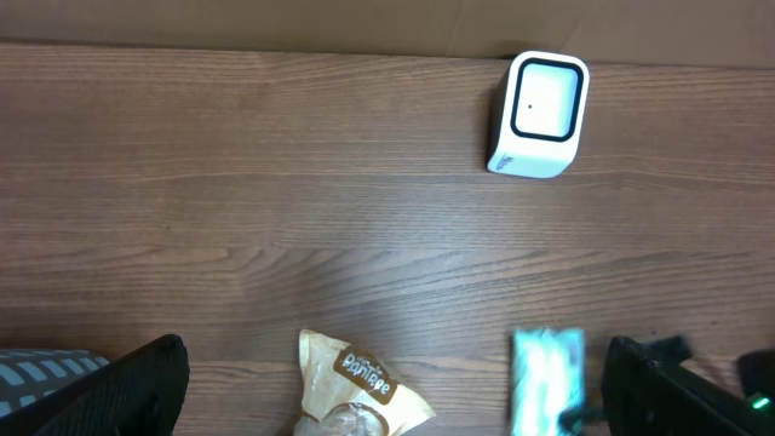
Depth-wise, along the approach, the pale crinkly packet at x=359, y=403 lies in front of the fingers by 0.193 metres.
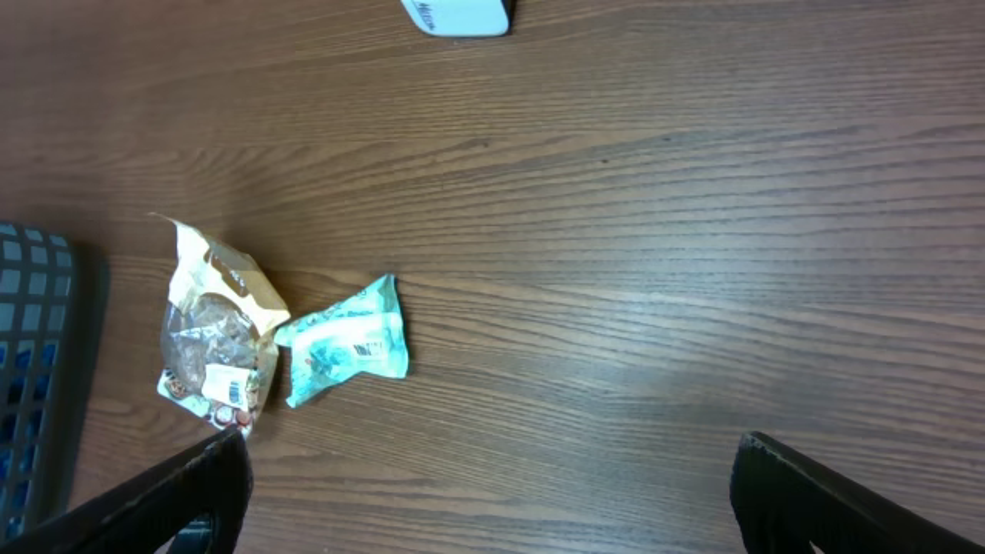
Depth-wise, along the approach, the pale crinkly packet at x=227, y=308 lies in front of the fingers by 0.316 metres.
